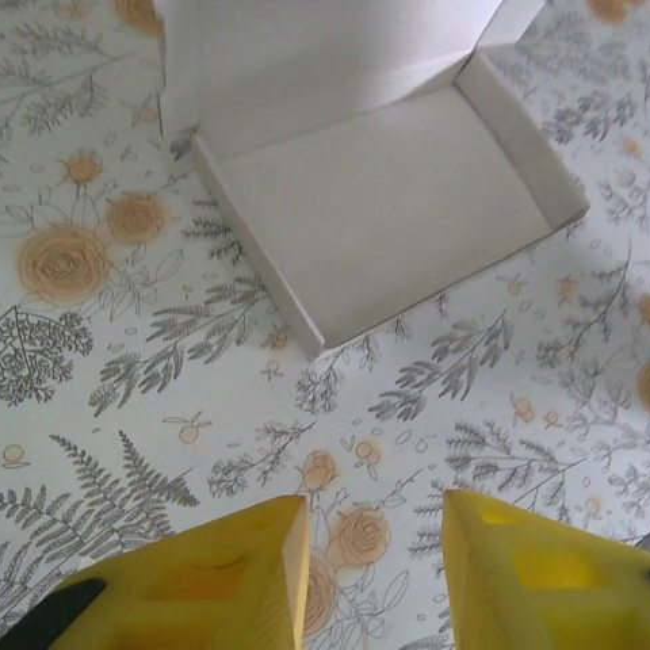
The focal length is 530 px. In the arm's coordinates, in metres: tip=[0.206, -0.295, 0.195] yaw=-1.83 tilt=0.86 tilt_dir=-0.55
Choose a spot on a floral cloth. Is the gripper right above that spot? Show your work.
Floral cloth: pixel (126, 396)
Where the gripper would land: (261, 523)
Error right in the image ≈ -0.067 m
Error up in the image ≈ 0.058 m
Image right, in the arm's axes = (cos(yaw), sin(yaw)) = (cos(-1.83), sin(-1.83)) = (-0.256, -0.967)
Image up, in the arm's axes = (-sin(yaw), cos(yaw)) = (0.967, -0.256)
Move = error right * image right + error up * image up = -0.067 * (-0.256, -0.967) + 0.058 * (0.967, -0.256) = (0.073, 0.050) m
Goal = tip + move = (0.206, -0.295) + (0.073, 0.050) = (0.279, -0.245) m
Distance to move = sqrt(0.073^2 + 0.050^2) = 0.088 m
Lined up (within 0.02 m)? 0.088 >= 0.02, so no
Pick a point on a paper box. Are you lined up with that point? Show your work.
Paper box: pixel (373, 165)
Where the gripper would land: (261, 523)
Error right in the image ≈ 0.055 m
Error up in the image ≈ 0.208 m
Image right, in the arm's axes = (cos(yaw), sin(yaw)) = (cos(-1.83), sin(-1.83)) = (-0.256, -0.967)
Image up, in the arm's axes = (-sin(yaw), cos(yaw)) = (0.967, -0.256)
Move = error right * image right + error up * image up = 0.055 * (-0.256, -0.967) + 0.208 * (0.967, -0.256) = (0.187, -0.106) m
Goal = tip + move = (0.206, -0.295) + (0.187, -0.106) = (0.393, -0.401) m
Distance to move = sqrt(0.187^2 + (-0.106)^2) = 0.215 m
Lined up (within 0.02 m)? 0.215 >= 0.02, so no
